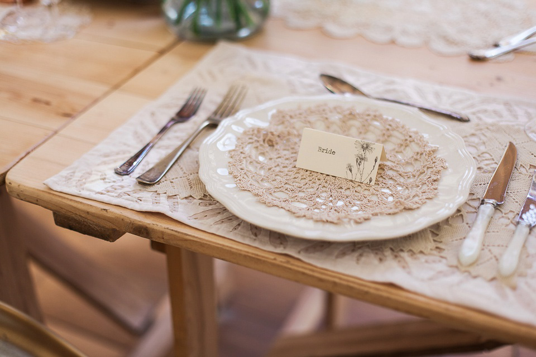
What's the depth of the white dinner plate in this frame?
[A] 585 mm [B] 323 mm
A
The silver spoon: less than 410 mm from camera?
[A] No [B] Yes
A
Depth-wise, the bone-handled knife at pixel (488, 207) or the silver fork at pixel (210, 121): which comes first?
[A] the silver fork [B] the bone-handled knife
B
